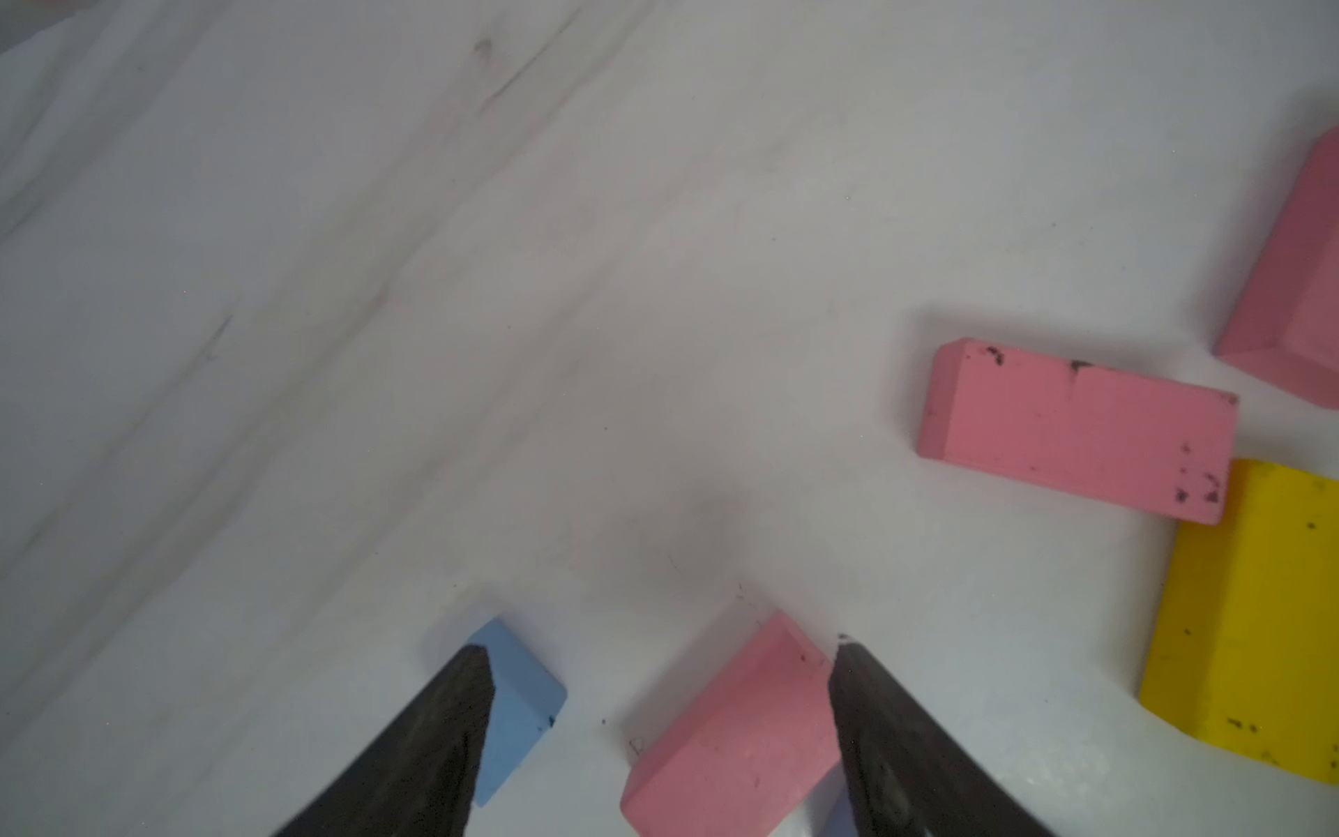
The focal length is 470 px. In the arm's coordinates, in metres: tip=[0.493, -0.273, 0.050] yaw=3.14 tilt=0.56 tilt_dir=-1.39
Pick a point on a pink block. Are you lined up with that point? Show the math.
Pink block: pixel (730, 733)
Where the gripper would land: (679, 612)
Offset right in the image: about 0.014 m
Offset up in the image: about -0.023 m
Image right, in the arm's axes = (cos(yaw), sin(yaw)) = (cos(3.14), sin(3.14)) = (-1.000, 0.002)
Image up, in the arm's axes = (-sin(yaw), cos(yaw)) = (-0.002, -1.000)
Move = offset right * image right + offset up * image up = 0.014 * (-1.000, 0.002) + (-0.023) * (-0.002, -1.000) = (-0.014, 0.023) m
Goal = tip + move = (0.493, -0.273) + (-0.014, 0.023) = (0.479, -0.250) m
Length of the move = sqrt((-0.014)^2 + 0.023^2) = 0.027 m
Lined up (within 0.02 m)? 0.027 >= 0.02, so no
